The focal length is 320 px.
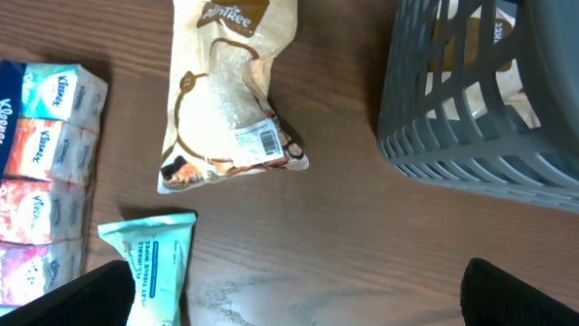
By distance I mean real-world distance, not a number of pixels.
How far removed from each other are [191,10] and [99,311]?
1.087ft

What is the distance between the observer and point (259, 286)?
328 mm

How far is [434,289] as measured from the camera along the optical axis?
34.1 centimetres

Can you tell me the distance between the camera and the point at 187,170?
1.045 ft

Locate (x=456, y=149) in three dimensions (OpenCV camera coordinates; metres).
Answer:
(0.090, -0.007, 0.172)

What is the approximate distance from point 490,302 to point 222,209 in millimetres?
286

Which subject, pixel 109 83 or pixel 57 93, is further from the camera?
pixel 109 83

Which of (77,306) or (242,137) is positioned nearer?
(77,306)

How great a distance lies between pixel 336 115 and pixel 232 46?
0.432 ft

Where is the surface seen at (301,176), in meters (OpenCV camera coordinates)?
(0.013, 0.014, 0.343)

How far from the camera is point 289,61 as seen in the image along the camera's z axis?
1.167ft

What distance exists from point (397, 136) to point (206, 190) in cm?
19.8

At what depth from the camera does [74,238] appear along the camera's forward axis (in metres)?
0.300

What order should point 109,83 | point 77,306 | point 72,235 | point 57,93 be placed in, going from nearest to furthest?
point 77,306 < point 57,93 < point 72,235 < point 109,83

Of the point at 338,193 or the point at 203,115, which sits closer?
the point at 203,115

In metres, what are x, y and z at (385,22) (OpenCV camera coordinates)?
(0.111, -0.162, 0.369)

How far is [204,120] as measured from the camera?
12.54 inches

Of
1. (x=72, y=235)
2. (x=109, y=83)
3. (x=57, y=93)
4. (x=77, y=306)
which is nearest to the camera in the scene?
(x=77, y=306)

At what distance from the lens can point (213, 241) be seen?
330 millimetres

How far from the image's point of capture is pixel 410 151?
0.788ft

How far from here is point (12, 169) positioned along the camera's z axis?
26.4cm

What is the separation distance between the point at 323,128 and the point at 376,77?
0.281 ft

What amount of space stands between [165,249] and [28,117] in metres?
0.166
